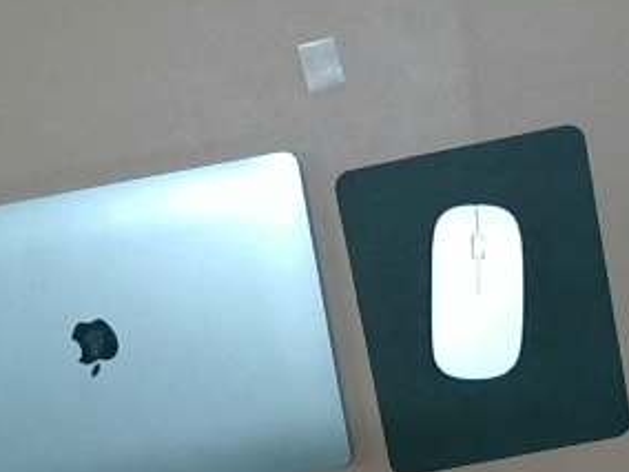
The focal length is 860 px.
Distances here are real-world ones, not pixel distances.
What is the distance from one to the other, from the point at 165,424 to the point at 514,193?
0.902 feet

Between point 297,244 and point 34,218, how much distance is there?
0.569 ft

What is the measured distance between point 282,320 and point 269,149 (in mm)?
111

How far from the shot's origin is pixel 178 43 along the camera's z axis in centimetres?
57.3

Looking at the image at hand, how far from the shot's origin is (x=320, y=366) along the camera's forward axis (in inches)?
21.95

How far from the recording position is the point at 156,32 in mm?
573

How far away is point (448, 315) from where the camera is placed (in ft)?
1.842

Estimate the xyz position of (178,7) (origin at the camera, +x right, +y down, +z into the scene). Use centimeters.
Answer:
(-8.8, -14.5, 57.3)

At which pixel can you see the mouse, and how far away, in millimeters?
(477, 291), 560 millimeters

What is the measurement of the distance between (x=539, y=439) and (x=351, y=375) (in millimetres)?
133

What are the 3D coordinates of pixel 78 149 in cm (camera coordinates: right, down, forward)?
(-15.5, -5.6, 57.6)

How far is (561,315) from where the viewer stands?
560 mm

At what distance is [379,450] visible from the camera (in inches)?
22.29

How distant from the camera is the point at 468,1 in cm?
56.3

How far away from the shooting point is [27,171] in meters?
0.578
